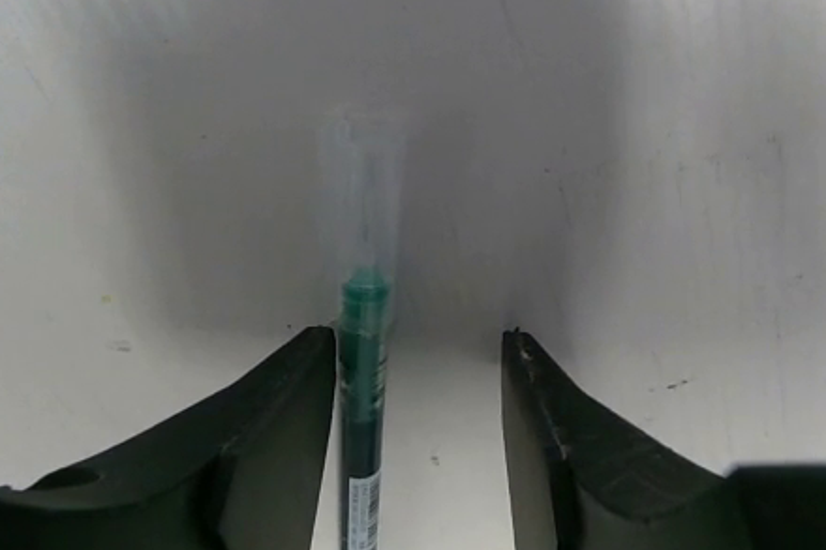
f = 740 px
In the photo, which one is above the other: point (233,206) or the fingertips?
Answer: point (233,206)
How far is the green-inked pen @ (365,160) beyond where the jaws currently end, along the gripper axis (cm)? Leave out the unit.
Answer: 1.3
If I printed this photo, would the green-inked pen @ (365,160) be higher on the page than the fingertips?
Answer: yes
